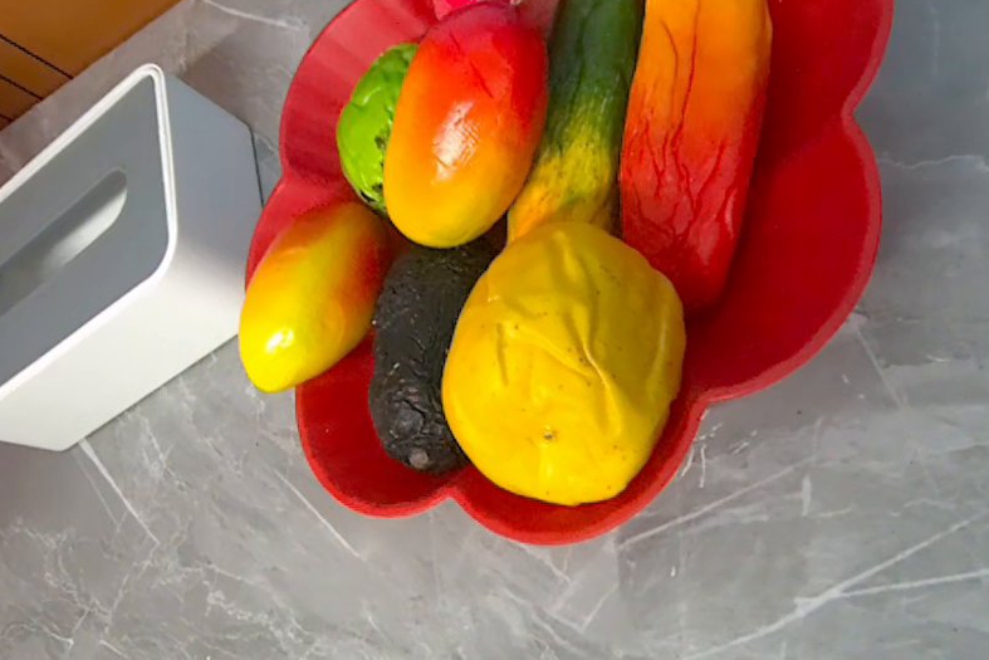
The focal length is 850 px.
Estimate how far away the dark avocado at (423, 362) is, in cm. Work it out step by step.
True span ≈ 7.2 cm
Opposite edges: (408, 466), (441, 250)
Span in the image = √((441 - 408)² + (466 - 250)²) = 219 px
Depth = focal length · true span / span in the image = 850 · 7.2 / 219 = 27.9 cm
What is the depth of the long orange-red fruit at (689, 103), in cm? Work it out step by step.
True span ≈ 4.2 cm
Opposite edges: (631, 94), (762, 116)
Span in the image = √((762 - 631)² + (116 - 94)²) = 133 px
Depth = focal length · true span / span in the image = 850 · 4.2 / 133 = 26.8 cm
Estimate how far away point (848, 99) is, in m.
0.241
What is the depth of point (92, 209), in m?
0.415
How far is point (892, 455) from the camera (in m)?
0.255
